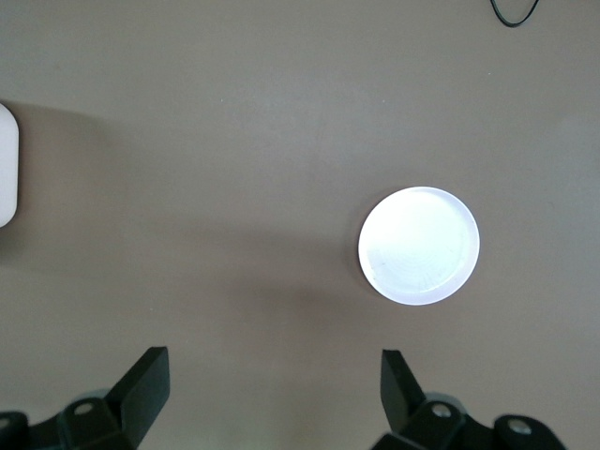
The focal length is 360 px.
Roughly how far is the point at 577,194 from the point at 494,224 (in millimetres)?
133

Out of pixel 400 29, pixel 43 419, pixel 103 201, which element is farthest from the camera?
pixel 43 419

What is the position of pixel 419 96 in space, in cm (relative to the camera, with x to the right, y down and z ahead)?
(17.5, -19.5, 54.0)

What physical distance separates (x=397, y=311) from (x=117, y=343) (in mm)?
469

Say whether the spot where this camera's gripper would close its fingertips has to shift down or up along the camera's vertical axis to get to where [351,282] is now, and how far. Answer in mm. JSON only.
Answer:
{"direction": "down", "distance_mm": 30}

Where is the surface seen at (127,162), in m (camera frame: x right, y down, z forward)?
(-0.271, -0.099, 0.560)

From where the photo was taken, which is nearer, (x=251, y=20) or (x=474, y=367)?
(x=251, y=20)

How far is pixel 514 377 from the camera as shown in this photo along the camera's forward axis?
60.4cm

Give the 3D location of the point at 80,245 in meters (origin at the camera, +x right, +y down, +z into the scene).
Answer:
(-0.358, 0.030, 0.581)

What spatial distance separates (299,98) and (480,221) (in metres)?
0.34

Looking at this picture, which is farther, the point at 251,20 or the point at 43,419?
the point at 43,419

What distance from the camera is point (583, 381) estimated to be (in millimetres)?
604

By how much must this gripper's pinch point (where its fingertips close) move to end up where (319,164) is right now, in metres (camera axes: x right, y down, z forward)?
(0.037, -0.155, 0.393)

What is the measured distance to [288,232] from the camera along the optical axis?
1.879 ft

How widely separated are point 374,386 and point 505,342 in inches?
9.02

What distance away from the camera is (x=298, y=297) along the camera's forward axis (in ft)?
1.93

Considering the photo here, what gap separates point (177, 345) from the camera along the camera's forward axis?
603 millimetres

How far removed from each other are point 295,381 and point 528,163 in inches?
20.04

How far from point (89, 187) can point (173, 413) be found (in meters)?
0.41

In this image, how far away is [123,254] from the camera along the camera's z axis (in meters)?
0.58

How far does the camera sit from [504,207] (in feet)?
1.84

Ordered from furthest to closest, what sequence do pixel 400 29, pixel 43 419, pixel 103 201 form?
pixel 43 419 → pixel 103 201 → pixel 400 29

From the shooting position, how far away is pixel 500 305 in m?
0.59

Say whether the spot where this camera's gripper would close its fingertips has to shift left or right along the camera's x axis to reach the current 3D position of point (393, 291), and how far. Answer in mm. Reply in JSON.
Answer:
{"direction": "right", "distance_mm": 154}

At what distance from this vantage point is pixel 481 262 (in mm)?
576

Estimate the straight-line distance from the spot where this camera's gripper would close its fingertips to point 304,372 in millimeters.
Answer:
481
